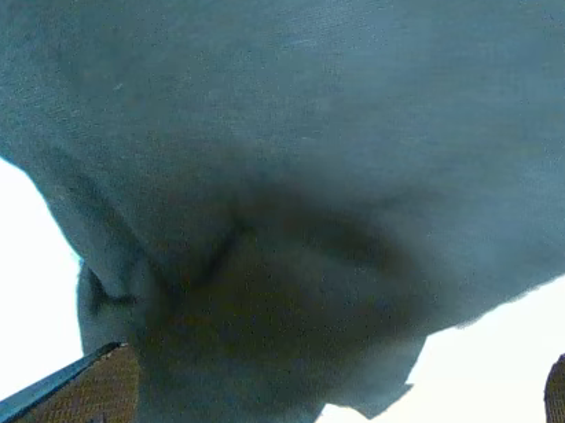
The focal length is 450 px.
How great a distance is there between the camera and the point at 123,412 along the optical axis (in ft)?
0.311

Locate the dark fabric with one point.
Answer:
[315,142]

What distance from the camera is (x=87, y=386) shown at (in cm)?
8.3

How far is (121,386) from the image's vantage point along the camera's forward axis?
0.096 meters

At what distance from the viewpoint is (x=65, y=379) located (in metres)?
0.079

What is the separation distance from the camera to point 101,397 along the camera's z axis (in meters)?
0.087

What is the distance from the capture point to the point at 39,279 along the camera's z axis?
0.276 metres
